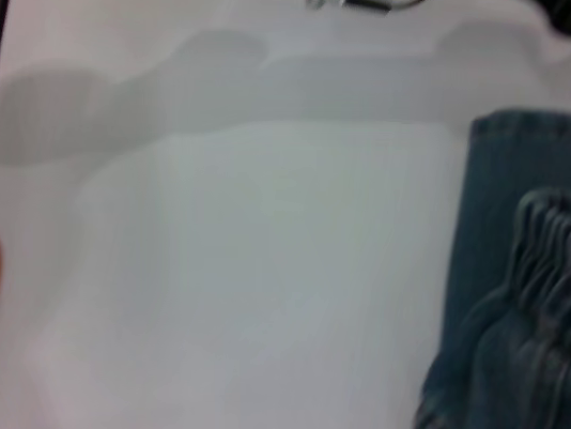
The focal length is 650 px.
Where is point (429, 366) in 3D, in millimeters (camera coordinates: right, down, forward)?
(65, 69, 297)

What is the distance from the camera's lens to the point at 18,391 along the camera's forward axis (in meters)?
0.320

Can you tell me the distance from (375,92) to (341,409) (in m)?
0.192

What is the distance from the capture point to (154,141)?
1.305 ft

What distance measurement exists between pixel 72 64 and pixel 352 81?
19.6 centimetres

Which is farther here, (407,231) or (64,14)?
(64,14)

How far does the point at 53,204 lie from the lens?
38.2 cm

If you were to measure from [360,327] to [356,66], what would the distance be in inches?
6.92

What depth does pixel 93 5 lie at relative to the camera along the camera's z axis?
48.1cm

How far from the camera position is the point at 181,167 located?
1.256 ft

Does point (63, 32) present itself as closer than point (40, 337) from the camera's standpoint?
No

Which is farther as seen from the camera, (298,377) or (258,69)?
(258,69)

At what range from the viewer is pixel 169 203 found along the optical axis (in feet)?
1.213

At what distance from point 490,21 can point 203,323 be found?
25.9 centimetres

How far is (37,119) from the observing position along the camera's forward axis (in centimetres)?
42.4

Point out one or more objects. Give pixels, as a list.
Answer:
- waist (557,260)

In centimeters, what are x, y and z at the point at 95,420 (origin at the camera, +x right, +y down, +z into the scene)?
(-8.9, 9.7, 30.5)

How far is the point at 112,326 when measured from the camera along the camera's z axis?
33.2 cm
